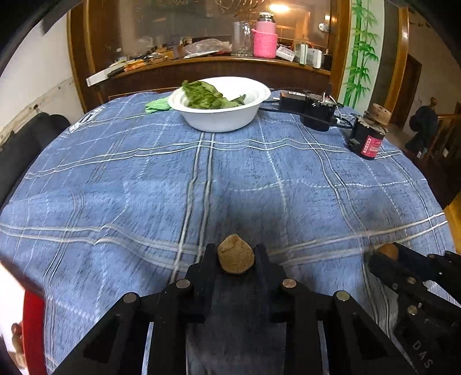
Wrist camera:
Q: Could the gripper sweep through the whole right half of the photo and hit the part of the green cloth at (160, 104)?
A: no
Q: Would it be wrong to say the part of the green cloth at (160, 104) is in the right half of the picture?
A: yes
